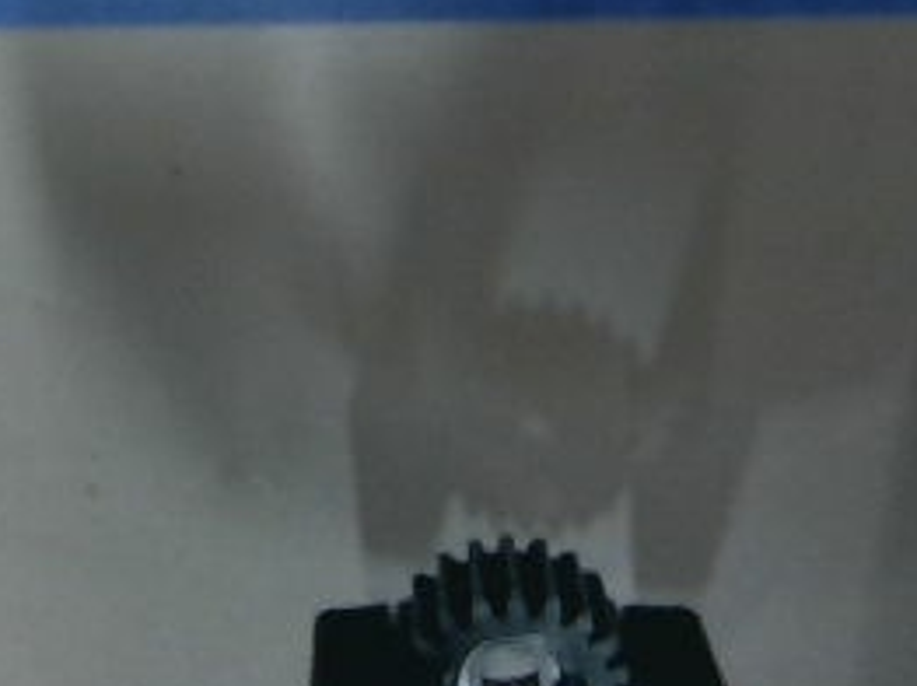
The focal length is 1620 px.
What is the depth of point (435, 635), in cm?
15.2
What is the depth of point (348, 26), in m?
0.148
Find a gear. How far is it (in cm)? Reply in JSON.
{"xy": [516, 628], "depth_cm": 14.9}
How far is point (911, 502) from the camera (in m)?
0.161
